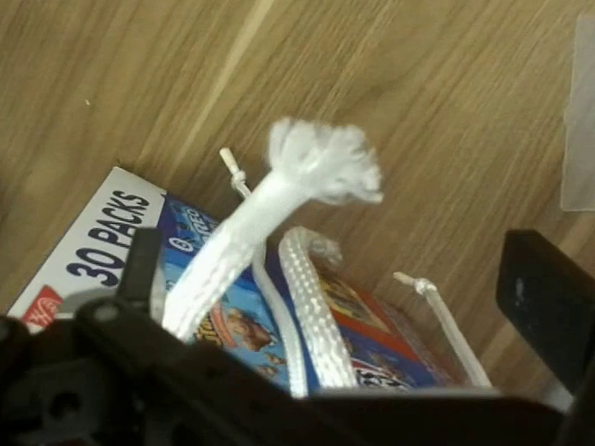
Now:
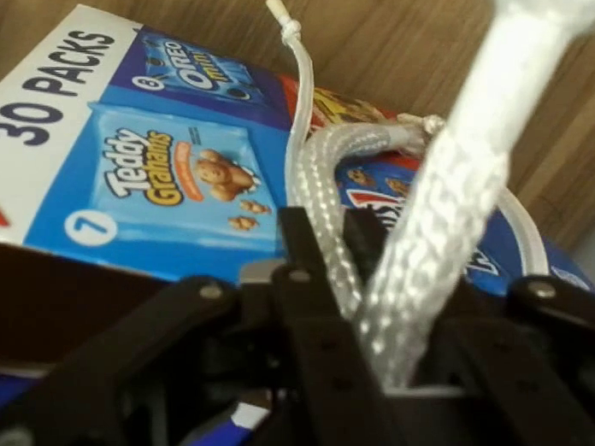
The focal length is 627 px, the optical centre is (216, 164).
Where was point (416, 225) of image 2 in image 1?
moved
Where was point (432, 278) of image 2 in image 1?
moved
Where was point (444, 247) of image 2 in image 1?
moved
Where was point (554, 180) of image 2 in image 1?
[505, 353]
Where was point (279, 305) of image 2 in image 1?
on the gripper
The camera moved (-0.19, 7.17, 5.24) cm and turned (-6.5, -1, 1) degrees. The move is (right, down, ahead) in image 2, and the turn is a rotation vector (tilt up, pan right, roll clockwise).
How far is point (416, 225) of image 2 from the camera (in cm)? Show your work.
Match in image 1: it moved, so can't triangulate
Depth by eye ≈ 12.2 cm
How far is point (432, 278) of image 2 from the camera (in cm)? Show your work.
Match in image 1: it moved, so can't triangulate
Depth by eye ≈ 12.2 cm
